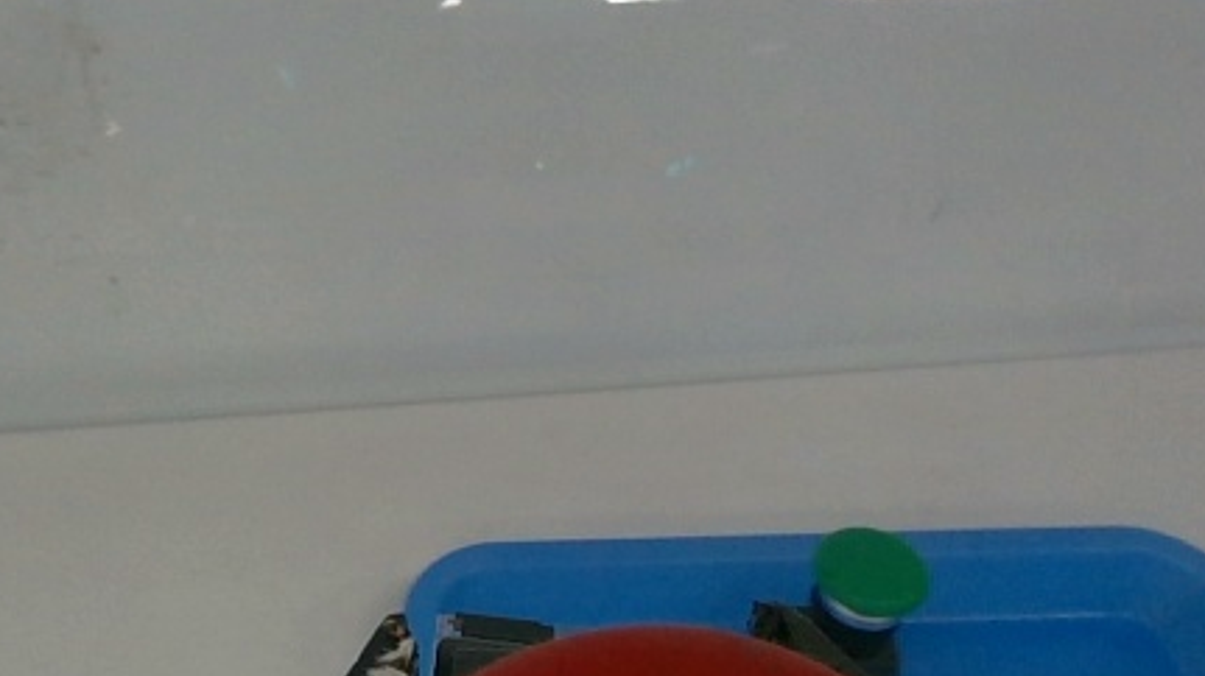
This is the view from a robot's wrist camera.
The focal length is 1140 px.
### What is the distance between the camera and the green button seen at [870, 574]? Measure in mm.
Approximately 380 mm

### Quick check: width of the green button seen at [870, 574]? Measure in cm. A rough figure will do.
Approximately 4 cm

